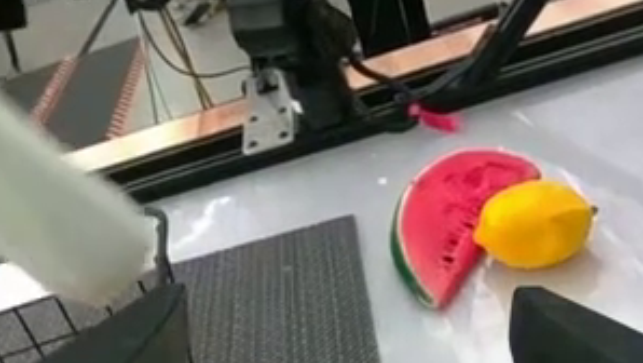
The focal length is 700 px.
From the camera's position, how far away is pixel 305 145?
2.123 ft

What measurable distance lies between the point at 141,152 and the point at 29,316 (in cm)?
23.3

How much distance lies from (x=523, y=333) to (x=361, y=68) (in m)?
0.590

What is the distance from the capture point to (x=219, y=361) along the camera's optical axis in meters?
0.456

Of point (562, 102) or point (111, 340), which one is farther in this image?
point (562, 102)

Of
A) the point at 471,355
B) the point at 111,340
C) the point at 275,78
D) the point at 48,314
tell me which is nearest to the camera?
the point at 111,340

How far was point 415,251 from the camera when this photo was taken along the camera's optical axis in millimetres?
457

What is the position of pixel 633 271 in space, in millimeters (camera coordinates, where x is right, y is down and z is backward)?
(187, 54, -426)

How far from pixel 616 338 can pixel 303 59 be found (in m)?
0.542

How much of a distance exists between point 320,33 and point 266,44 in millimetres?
47

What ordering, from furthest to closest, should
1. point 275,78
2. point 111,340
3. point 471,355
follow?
point 275,78 → point 471,355 → point 111,340

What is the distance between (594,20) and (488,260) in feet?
1.034

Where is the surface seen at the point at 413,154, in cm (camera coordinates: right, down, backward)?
(7.7, -2.3, -60.0)

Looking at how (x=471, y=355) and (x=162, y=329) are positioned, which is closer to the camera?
(x=162, y=329)

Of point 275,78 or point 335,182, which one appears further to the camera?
point 275,78

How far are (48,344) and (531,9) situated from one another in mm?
477

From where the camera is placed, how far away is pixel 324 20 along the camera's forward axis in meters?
0.594

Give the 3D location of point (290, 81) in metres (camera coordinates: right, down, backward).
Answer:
(-0.030, -0.092, -0.644)

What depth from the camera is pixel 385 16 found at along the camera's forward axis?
1043mm

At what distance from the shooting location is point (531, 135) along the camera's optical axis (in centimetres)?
57.0

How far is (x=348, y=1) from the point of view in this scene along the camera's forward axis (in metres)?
1.035

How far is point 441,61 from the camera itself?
72.7 centimetres

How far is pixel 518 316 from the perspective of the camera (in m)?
0.105
